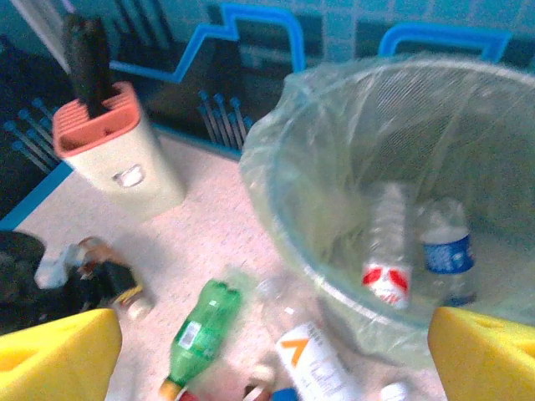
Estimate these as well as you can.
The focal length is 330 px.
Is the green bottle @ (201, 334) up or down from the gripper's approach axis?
Down.
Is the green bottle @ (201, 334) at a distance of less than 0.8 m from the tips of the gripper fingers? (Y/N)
Y.
